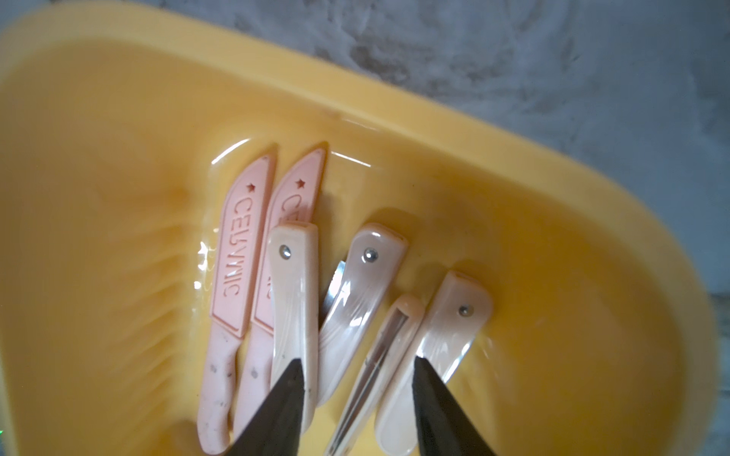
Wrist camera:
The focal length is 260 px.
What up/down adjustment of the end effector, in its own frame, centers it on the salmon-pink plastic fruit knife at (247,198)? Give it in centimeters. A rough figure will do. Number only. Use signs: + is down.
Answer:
-5
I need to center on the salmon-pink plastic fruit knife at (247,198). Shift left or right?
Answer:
left
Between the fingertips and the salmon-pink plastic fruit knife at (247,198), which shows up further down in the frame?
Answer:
the fingertips
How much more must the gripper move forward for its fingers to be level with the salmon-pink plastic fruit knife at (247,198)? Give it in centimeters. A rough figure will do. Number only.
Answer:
4
